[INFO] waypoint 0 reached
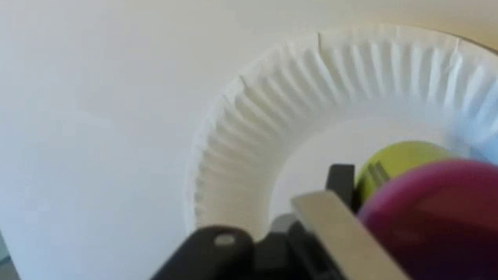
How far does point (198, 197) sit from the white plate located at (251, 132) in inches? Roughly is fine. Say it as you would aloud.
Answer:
two inches
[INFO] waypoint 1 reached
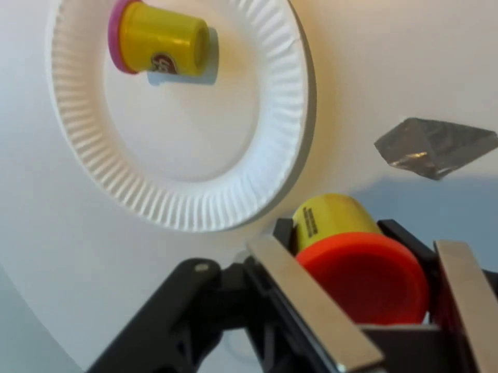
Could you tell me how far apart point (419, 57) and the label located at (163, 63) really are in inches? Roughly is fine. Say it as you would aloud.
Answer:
seven inches
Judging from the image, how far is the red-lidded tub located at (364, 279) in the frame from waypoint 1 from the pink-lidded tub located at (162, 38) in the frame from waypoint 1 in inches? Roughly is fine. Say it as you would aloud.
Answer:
eight inches
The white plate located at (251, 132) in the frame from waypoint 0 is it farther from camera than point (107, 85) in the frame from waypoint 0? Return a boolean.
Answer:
false
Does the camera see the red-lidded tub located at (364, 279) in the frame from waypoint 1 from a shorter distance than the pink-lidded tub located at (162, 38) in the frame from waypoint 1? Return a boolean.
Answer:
true
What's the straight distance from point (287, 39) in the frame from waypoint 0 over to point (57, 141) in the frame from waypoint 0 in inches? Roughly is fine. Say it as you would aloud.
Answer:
eight inches
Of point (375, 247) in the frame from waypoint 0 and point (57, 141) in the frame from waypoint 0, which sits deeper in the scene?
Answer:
point (57, 141) in the frame from waypoint 0
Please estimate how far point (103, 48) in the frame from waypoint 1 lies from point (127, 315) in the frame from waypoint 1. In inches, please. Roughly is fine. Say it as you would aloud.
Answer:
eleven inches
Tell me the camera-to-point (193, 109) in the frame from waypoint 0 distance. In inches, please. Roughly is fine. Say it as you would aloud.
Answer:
thirteen inches
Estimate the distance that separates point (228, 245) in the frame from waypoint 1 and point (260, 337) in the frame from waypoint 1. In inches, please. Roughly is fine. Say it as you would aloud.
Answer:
nine inches
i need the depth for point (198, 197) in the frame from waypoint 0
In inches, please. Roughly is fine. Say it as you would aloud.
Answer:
thirteen inches
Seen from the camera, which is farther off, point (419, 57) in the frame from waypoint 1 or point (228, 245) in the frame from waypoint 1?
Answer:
point (228, 245) in the frame from waypoint 1
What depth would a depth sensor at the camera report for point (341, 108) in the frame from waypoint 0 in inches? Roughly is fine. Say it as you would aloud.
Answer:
eleven inches
